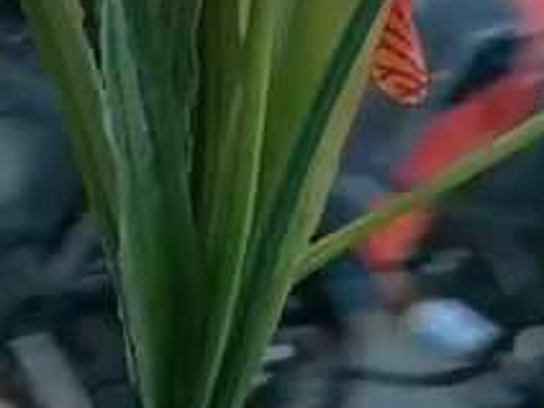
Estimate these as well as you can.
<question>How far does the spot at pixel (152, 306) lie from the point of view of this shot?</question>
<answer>3.5in</answer>
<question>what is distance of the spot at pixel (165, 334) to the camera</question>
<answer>3.5in</answer>
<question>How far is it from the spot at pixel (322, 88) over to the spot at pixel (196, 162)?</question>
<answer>0.6in</answer>
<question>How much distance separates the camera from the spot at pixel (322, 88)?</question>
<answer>3.5in</answer>
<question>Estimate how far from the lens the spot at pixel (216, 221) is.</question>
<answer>3.5in</answer>
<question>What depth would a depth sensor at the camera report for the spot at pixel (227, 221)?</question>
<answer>3.5in</answer>
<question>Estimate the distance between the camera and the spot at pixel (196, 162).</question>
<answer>3.4in</answer>
